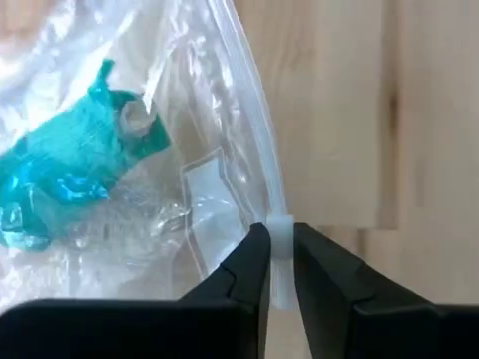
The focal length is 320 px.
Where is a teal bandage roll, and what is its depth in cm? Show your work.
Position in the image: (62, 168)
Edges: (35, 130), (96, 201)
Apparent size = √((96 − 35)² + (201 − 130)²) = 94 px
True size ≈ 4.6 cm
Depth = focal length × true size / apparent size = 320 × 4.6 / 94 = 15.7 cm
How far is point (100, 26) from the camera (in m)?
0.201
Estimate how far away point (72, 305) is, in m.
0.035
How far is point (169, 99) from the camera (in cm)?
18.4
